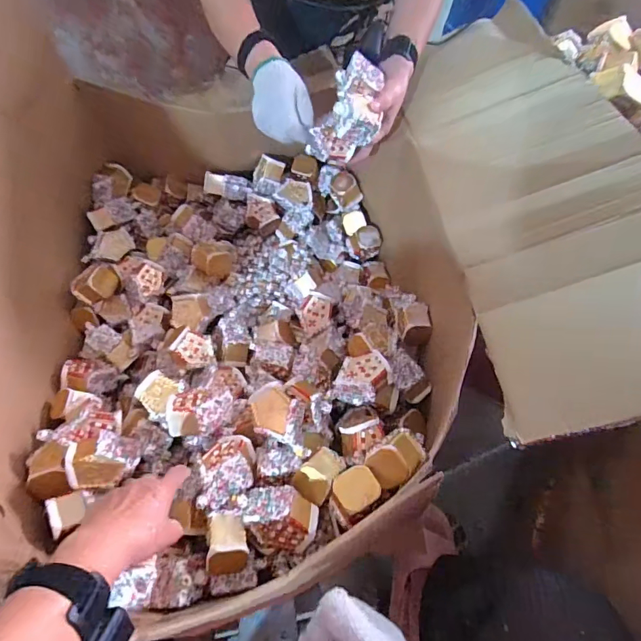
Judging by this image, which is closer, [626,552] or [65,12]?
[626,552]

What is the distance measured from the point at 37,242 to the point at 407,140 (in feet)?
2.283

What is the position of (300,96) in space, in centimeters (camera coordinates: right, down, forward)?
(-3.1, -35.1, 68.2)

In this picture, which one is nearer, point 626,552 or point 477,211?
point 626,552

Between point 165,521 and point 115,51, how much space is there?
161.9 centimetres

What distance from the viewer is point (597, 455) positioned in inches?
21.91

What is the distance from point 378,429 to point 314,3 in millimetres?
869

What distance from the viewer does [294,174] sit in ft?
3.292

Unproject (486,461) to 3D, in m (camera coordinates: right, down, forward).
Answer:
(0.376, 0.319, 0.985)

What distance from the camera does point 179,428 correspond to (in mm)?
570

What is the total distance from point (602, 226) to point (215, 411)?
57.4 centimetres

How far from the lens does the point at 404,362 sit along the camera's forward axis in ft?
2.251

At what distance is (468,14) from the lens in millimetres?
878

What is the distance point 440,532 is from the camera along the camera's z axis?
0.779 meters

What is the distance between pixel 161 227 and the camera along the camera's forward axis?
37.82 inches

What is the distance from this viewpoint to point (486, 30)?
2.797ft

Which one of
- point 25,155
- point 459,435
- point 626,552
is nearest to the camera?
point 626,552

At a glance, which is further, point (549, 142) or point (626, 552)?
point (549, 142)

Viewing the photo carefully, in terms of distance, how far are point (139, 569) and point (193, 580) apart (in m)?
0.133

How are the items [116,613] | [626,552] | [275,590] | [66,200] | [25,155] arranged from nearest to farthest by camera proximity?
[116,613]
[275,590]
[626,552]
[25,155]
[66,200]

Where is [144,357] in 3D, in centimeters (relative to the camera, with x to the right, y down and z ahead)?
(-33.1, 6.9, 81.6)

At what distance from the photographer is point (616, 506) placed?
51.8cm

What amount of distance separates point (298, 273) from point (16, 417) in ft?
1.695
